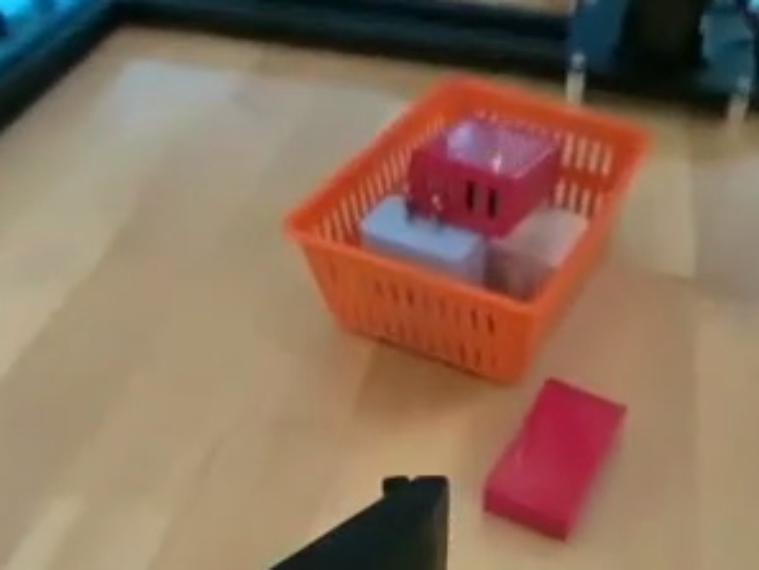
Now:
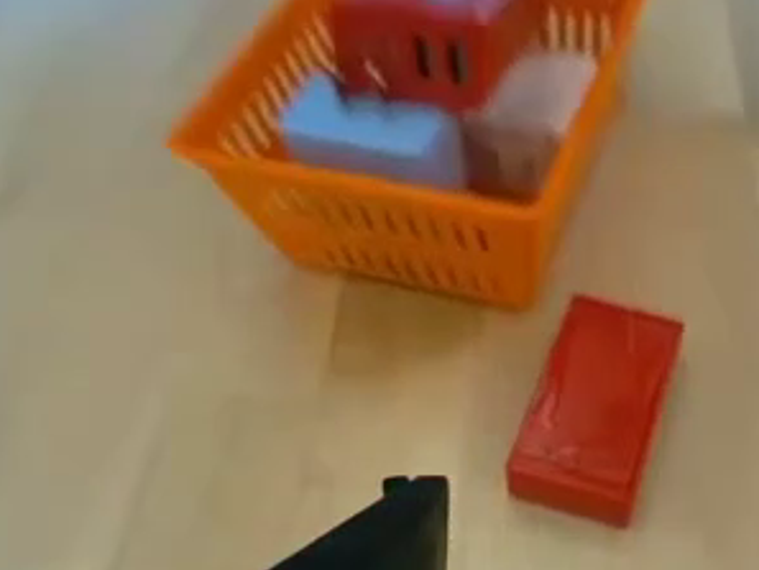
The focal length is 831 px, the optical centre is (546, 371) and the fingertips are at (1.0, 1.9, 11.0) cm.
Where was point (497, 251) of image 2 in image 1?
[499, 335]
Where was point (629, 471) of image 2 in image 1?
[573, 502]
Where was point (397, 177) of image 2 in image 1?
[438, 272]
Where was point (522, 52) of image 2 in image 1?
[537, 205]
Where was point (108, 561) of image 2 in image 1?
[167, 526]
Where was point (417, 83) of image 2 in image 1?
[464, 212]
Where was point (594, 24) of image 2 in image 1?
[590, 194]
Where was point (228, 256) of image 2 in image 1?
[291, 315]
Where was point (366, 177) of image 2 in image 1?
[417, 268]
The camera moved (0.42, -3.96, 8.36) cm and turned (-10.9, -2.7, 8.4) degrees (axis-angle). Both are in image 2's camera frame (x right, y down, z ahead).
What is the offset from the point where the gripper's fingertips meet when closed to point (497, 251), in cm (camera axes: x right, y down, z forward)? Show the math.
Match in image 1: (499, 335)
Lens distortion: small
With the camera's turn undone = (499, 335) rotated by (10.9, 2.7, -8.4) degrees = (521, 179)
Shift in y = 179 − 251 = -72 px
Pixels from centre = 179 − 371 = -192 px
Depth = (focal length × move down − pixels from centre × move ahead) ÷ shift = (831 × (-3.96) − (-192) × 8.36) ÷ (-72) = (-3290.76 − (-1605.12)) ÷ (-72) = -1685.64 ÷ (-72) = 23.4 cm
Right of the camera = (x − centre x) × depth ÷ focal length = (497 − 546) × 23.4 ÷ 831 = -1.4 cm
Down from the camera = (y − centre y) × depth ÷ focal length = (251 − 371) × 23.4 ÷ 831 = -3.4 cm
Offset = (right, down, depth) − fingertips = (-1.4, -3.4, 23.4) − (1.0, 1.9, 11.0) = (-2.4, -5.3, 12.4) cm
Between the fingers? no
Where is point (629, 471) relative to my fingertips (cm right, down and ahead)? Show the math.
Match in image 1: (573, 502)
Lens distortion: small
With the camera's turn undone = (573, 502) rotated by (10.9, 2.7, -8.4) degrees = (619, 335)
Shift in y = 335 − 471 = -136 px
Pixels from centre = 335 − 371 = -36 px
Depth = (focal length × move down − pixels from centre × move ahead) ÷ shift = (831 × (-3.96) − (-36) × 8.36) ÷ (-136) = (-3290.76 − (-300.96)) ÷ (-136) = -2989.8 ÷ (-136) = 22.0 cm
Right of the camera = (x − centre x) × depth ÷ focal length = (629 − 546) × 22.0 ÷ 831 = 2.2 cm
Down from the camera = (y − centre y) × depth ÷ focal length = (471 − 371) × 22.0 ÷ 831 = 2.6 cm
Offset = (right, down, depth) − fingertips = (2.2, 2.6, 22.0) − (1.0, 1.9, 11.0) = (1.2, 0.7, 11.0) cm
Between the fingers? no
